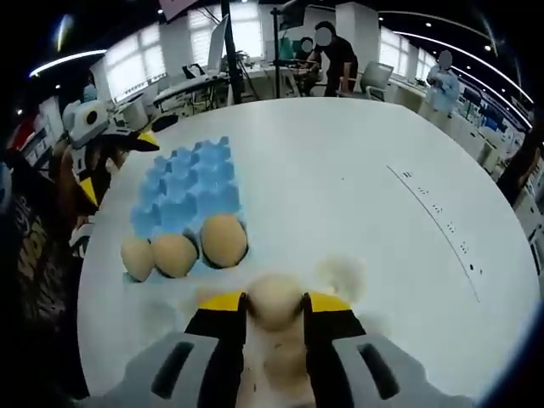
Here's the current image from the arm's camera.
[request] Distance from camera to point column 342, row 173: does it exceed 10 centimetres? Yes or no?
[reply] yes
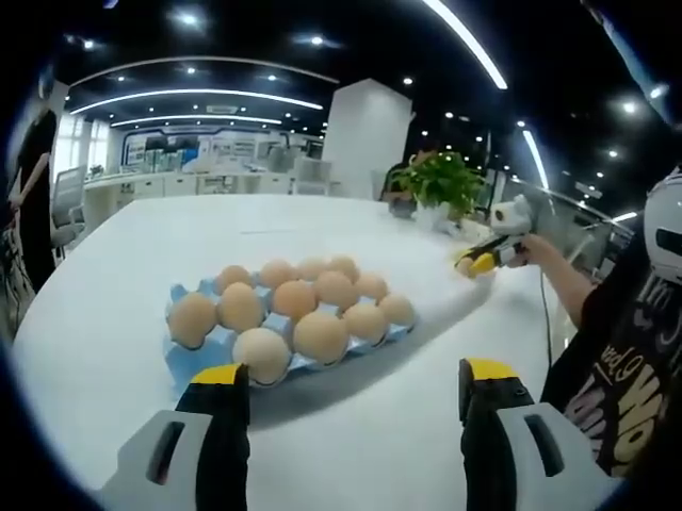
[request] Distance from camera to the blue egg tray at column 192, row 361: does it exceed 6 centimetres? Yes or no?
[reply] yes
